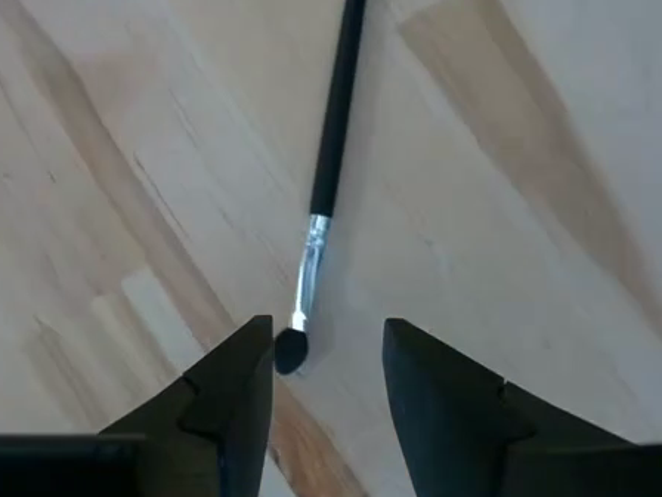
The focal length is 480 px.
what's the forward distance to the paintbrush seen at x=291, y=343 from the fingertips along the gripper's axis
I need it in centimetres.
1.5 cm ahead.
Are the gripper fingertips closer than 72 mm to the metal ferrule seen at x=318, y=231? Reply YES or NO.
YES.
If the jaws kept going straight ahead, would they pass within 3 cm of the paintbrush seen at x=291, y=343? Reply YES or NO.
YES.
